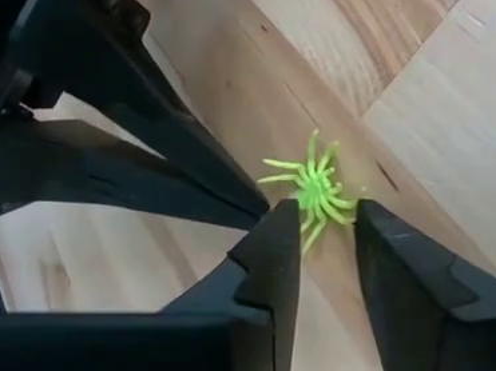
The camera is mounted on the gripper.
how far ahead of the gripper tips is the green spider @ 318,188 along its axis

The approach depth from the fingertips to the green spider @ 318,188 is about 0.012 m.

